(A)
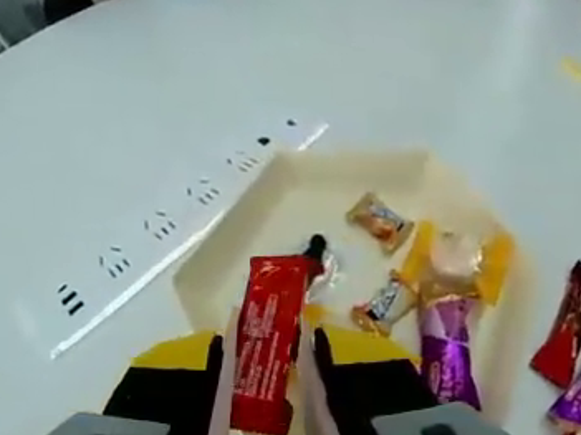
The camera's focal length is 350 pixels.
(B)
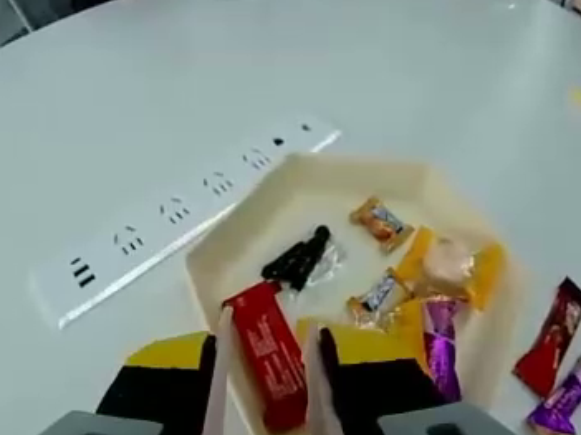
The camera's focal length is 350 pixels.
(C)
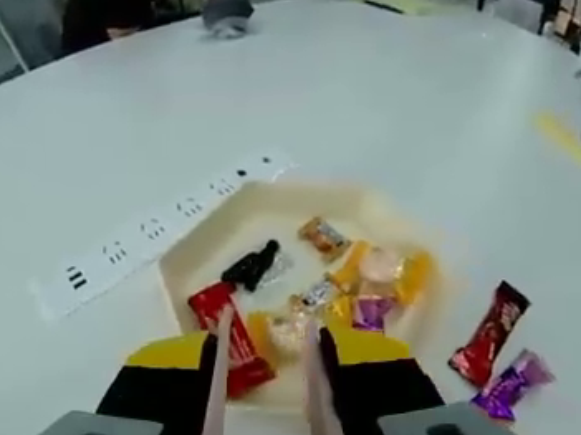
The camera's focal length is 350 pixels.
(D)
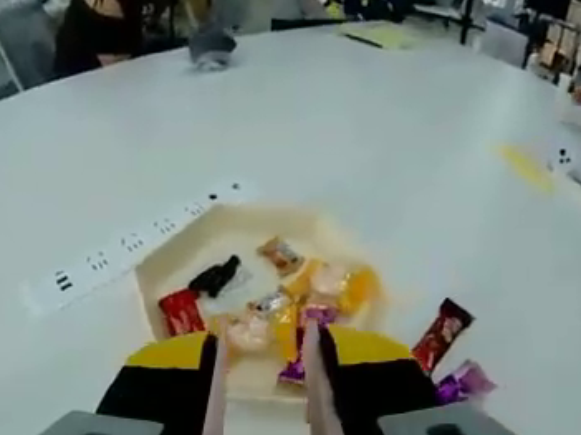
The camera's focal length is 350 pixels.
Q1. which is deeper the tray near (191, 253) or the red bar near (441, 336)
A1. the tray

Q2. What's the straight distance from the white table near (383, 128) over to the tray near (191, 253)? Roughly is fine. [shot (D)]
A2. roughly 17 inches

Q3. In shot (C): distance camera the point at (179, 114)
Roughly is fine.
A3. roughly 18 inches

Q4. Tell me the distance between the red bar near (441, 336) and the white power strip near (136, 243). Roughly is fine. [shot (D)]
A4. roughly 12 inches

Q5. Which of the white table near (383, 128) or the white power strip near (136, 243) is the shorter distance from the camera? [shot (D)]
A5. the white power strip

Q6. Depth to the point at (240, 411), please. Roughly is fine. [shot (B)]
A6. roughly 6 inches

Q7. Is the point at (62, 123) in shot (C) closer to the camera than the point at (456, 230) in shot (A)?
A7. no

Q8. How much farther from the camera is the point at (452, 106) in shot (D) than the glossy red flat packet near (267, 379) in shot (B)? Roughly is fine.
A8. 23 inches

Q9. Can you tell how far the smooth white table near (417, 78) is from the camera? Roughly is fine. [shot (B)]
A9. roughly 16 inches

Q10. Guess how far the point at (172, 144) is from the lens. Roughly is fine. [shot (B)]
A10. roughly 12 inches

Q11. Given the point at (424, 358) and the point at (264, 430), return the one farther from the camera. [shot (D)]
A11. the point at (424, 358)

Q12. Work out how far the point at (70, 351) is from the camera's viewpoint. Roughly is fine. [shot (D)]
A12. roughly 9 inches

